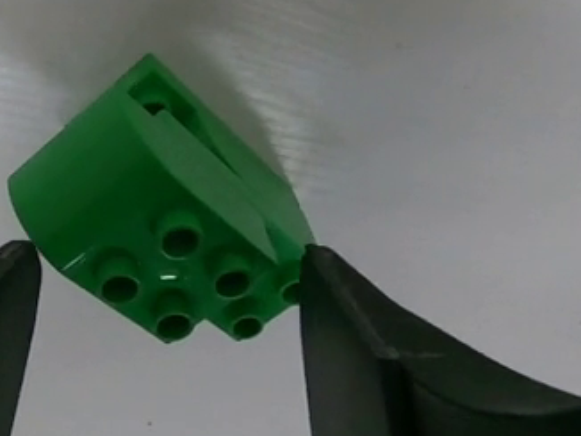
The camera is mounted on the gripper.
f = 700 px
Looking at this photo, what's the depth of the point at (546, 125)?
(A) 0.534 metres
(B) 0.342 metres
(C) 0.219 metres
(C)
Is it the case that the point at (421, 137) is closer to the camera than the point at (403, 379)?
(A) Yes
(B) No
(B)
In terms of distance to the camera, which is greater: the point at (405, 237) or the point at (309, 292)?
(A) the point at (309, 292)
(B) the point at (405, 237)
(B)
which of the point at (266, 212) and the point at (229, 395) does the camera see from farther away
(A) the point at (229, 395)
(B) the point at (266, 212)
(A)
